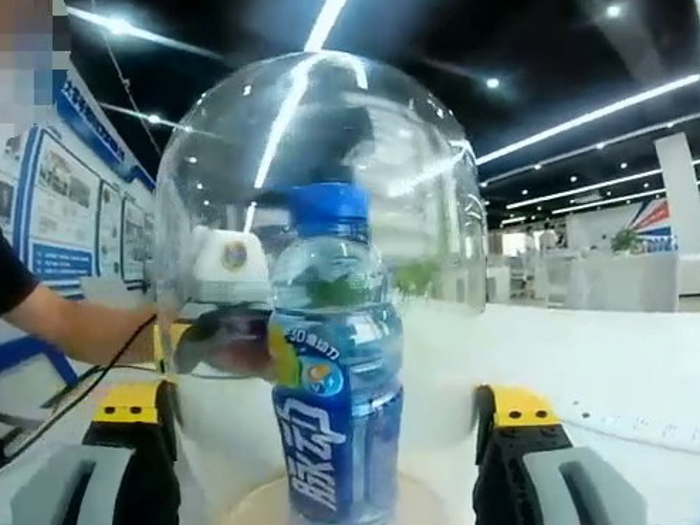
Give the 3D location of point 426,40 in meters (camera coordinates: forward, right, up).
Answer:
(2.074, 0.727, 1.943)

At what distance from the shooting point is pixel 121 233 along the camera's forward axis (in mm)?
2882

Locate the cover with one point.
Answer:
[330,134]

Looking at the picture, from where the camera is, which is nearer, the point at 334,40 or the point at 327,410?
the point at 327,410

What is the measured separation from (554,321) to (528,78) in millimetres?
2966

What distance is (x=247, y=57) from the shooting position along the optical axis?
2194mm

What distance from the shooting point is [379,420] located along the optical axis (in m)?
0.125

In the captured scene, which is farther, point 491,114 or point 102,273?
point 491,114

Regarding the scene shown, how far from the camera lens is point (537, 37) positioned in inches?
68.63

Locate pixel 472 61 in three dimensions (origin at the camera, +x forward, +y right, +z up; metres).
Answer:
(2.262, 1.230, 1.903)

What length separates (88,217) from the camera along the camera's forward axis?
2.005 meters

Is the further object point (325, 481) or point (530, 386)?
point (530, 386)

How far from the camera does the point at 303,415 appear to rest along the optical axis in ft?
0.402

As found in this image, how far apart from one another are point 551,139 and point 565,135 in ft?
0.796

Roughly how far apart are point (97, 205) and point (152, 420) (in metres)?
3.301

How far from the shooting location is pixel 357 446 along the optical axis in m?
0.120

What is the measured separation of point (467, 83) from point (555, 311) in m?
2.774

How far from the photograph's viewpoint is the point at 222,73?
2.351 m
